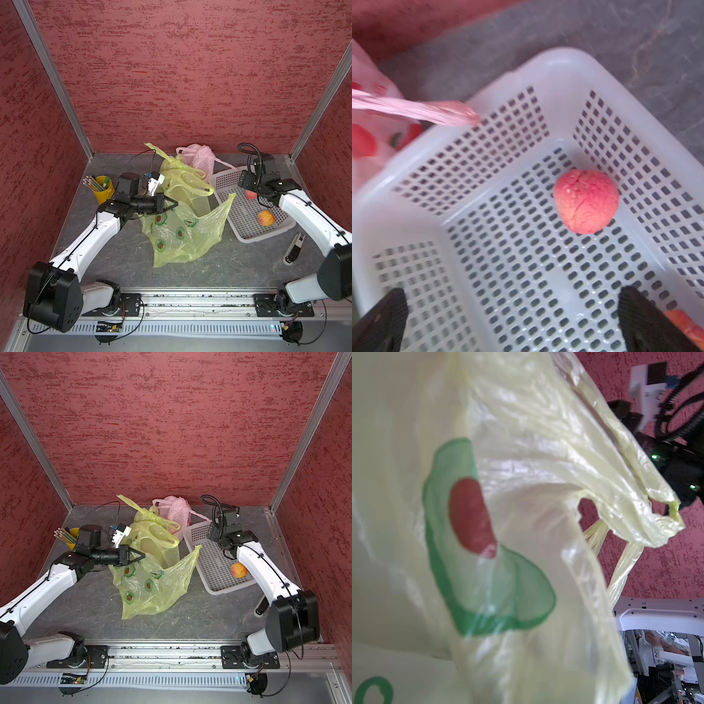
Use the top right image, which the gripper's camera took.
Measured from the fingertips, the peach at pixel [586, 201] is 14.3 cm away.
